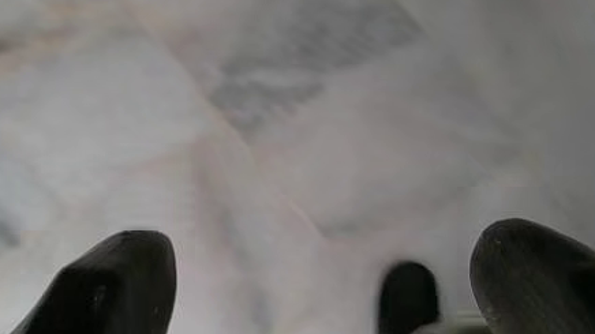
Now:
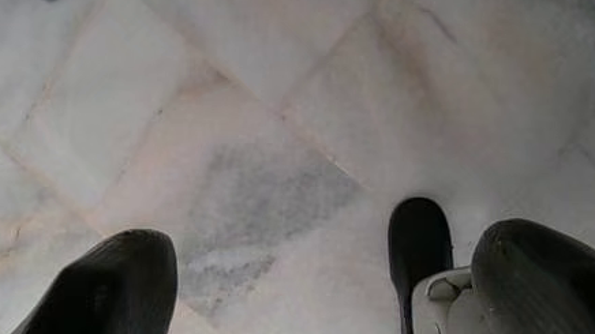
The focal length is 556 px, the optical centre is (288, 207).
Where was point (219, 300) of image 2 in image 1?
[257, 117]
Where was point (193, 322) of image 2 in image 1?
[226, 135]
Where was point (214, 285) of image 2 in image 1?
[256, 102]
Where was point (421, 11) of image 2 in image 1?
out of view
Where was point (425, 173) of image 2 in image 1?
[489, 27]
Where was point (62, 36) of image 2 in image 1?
out of view
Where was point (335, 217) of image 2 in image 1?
[390, 55]
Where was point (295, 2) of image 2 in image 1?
out of view
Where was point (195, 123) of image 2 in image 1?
out of view
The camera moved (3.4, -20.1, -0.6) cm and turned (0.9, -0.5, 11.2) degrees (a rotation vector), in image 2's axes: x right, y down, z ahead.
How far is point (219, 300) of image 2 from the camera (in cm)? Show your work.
In image 1: (257, 117)
Lens distortion: small
Without the rotation = (257, 117) rotated by (-0.9, 0.5, -11.2) degrees = (246, 133)
Parallax in y = 133 - 300 = -167 px
Pixels from centre = 133 - 207 = -74 px
Depth = (focal length * move down - pixels from centre * move ahead) / parallax = (556 * (-20.1) - (-74) * (-0.6)) / (-167) = (-11175.6 - 44.4) / (-167) = -11220 / (-167) = 67.2 cm
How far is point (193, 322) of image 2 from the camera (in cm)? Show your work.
In image 1: (226, 135)
Lens distortion: small
Without the rotation = (226, 135) rotated by (-0.9, 0.5, -11.2) degrees = (219, 157)
Parallax in y = 157 - 322 = -165 px
Pixels from centre = 157 - 207 = -50 px
Depth = (focal length * move down - pixels from centre * move ahead) / parallax = (556 * (-20.1) - (-50) * (-0.6)) / (-165) = (-11175.6 - 30) / (-165) = -11205.6 / (-165) = 67.9 cm
